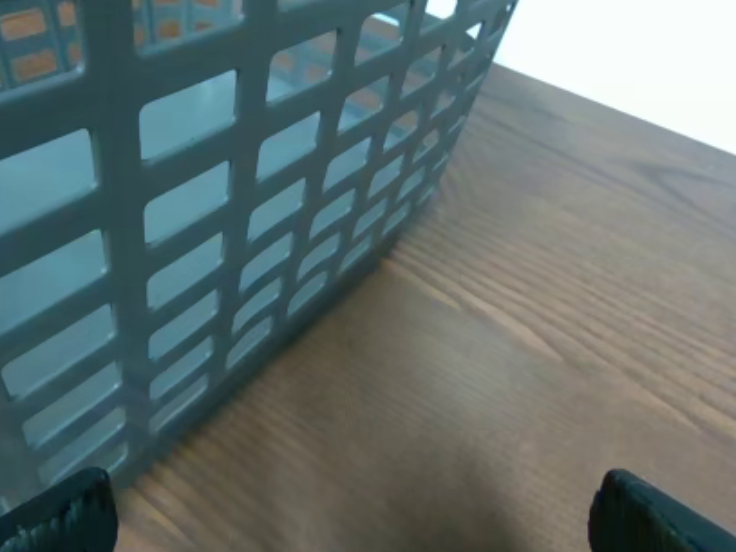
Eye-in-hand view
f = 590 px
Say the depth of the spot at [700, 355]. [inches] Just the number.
13.3
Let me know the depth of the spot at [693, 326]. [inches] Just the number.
13.9
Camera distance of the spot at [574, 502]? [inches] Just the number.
10.0
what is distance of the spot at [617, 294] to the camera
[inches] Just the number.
14.3
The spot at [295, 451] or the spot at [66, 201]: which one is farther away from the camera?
spot at [295, 451]
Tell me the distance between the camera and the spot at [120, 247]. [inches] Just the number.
4.8
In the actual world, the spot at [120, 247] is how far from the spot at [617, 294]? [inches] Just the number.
12.5
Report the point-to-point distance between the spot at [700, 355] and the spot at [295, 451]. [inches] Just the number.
9.4
